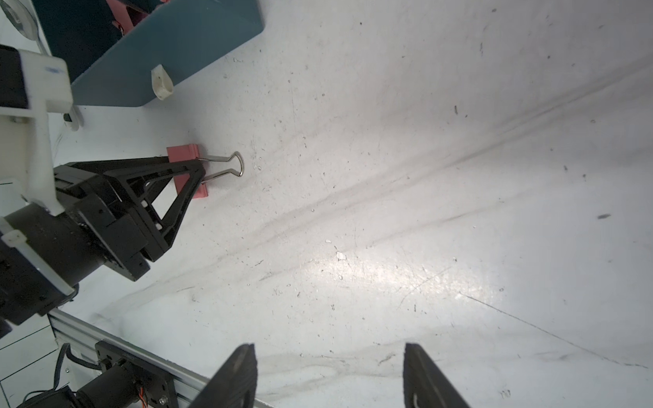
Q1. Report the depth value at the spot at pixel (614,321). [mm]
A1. Looking through the camera, the spot at pixel (614,321) is about 142mm away.

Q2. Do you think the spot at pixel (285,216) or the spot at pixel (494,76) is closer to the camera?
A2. Of the spot at pixel (285,216) and the spot at pixel (494,76), the one in front from the camera's view is the spot at pixel (494,76).

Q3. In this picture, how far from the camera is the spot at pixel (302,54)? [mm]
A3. The camera is separated from the spot at pixel (302,54) by 196mm.

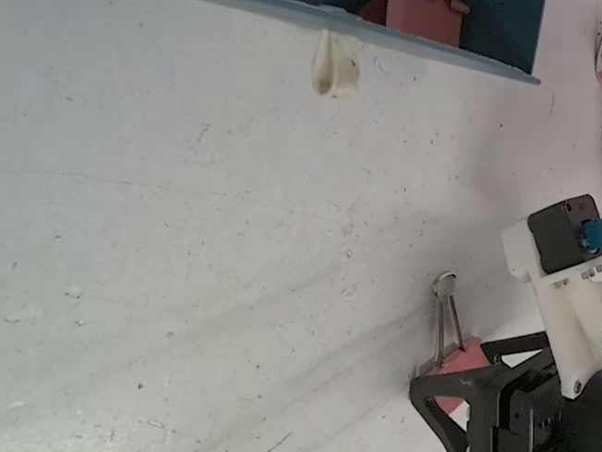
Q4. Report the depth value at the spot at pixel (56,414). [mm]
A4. Looking through the camera, the spot at pixel (56,414) is about 251mm away.

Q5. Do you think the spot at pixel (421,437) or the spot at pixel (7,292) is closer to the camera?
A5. Of the spot at pixel (421,437) and the spot at pixel (7,292), the one in front from the camera's view is the spot at pixel (7,292).

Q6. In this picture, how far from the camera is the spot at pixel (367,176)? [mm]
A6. The camera is separated from the spot at pixel (367,176) by 315mm.

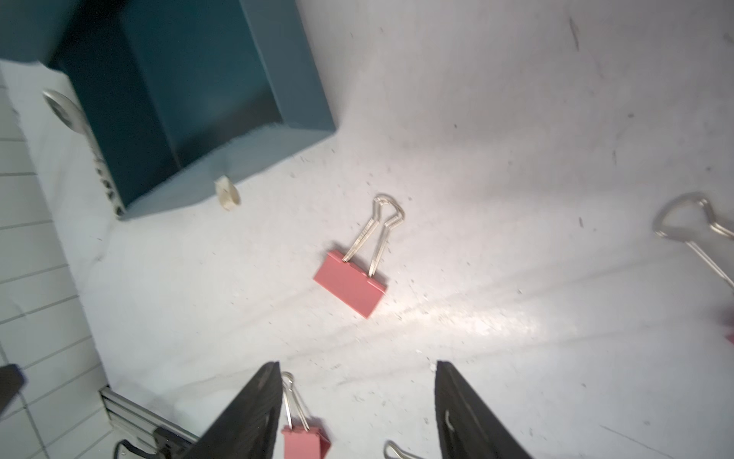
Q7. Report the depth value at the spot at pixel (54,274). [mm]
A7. Looking through the camera, the spot at pixel (54,274) is about 477mm away.

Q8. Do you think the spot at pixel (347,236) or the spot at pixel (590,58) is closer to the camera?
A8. Of the spot at pixel (347,236) and the spot at pixel (590,58), the one in front from the camera's view is the spot at pixel (590,58).

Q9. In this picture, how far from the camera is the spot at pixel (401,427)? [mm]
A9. The camera is separated from the spot at pixel (401,427) by 214mm.

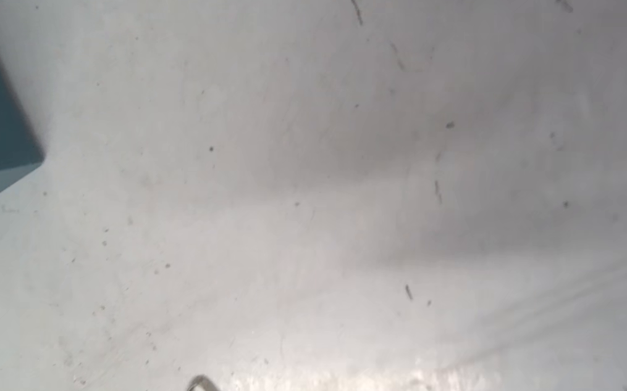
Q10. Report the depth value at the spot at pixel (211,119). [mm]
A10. Looking through the camera, the spot at pixel (211,119) is about 145mm away.

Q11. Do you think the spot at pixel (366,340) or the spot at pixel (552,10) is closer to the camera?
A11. Of the spot at pixel (366,340) and the spot at pixel (552,10), the one in front from the camera's view is the spot at pixel (552,10).

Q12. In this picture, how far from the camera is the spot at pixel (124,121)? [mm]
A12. The camera is separated from the spot at pixel (124,121) by 152mm.

